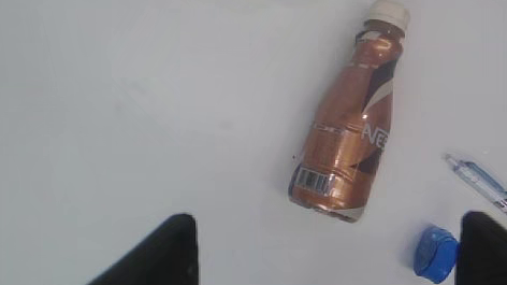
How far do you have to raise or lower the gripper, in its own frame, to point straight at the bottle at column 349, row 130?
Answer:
down: 7.1 cm
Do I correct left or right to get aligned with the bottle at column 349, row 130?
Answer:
right
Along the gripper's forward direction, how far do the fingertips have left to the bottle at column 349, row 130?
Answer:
~23.5 cm
